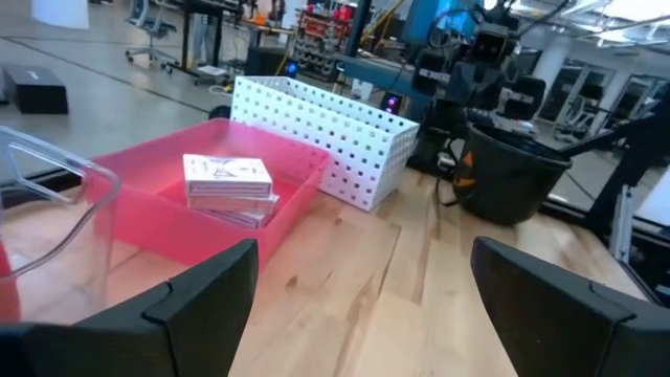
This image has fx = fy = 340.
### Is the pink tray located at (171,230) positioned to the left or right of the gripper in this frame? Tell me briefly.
Left for the pink tray located at (171,230).

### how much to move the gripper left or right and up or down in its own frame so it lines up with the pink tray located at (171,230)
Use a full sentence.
The gripper should go 158 mm to the left and 79 mm down.

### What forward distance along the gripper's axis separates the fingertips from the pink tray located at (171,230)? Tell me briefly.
172 mm or so.

